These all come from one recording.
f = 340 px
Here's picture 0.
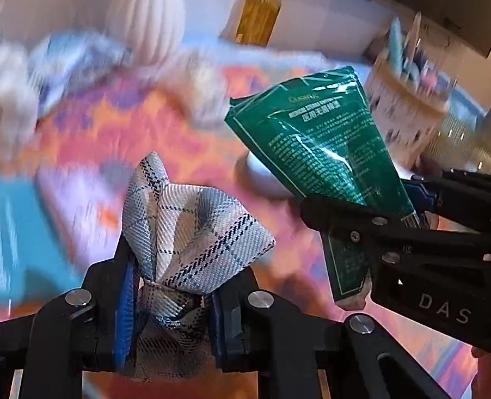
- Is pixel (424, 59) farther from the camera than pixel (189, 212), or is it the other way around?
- pixel (424, 59)
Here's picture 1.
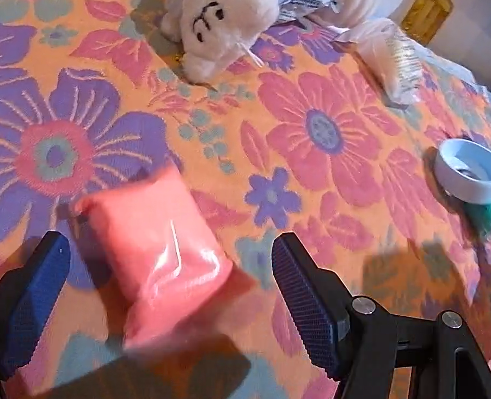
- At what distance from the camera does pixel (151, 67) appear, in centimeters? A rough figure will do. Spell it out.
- eighteen centimetres
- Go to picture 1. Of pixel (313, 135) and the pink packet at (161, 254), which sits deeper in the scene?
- pixel (313, 135)
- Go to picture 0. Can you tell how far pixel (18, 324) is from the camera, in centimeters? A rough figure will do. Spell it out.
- six centimetres
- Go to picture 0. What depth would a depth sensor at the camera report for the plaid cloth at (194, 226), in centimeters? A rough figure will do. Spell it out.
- nine centimetres
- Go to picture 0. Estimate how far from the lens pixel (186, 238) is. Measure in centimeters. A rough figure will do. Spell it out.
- nine centimetres
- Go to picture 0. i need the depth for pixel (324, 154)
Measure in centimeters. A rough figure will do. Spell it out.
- sixteen centimetres
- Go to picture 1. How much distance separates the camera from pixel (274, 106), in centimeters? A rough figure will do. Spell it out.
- twenty-one centimetres
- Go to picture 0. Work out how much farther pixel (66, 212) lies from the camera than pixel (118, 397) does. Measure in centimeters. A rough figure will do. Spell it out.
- three centimetres
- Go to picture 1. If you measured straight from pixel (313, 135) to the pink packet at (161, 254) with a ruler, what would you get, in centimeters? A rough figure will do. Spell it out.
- fourteen centimetres
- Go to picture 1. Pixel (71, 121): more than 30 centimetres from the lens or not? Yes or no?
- no
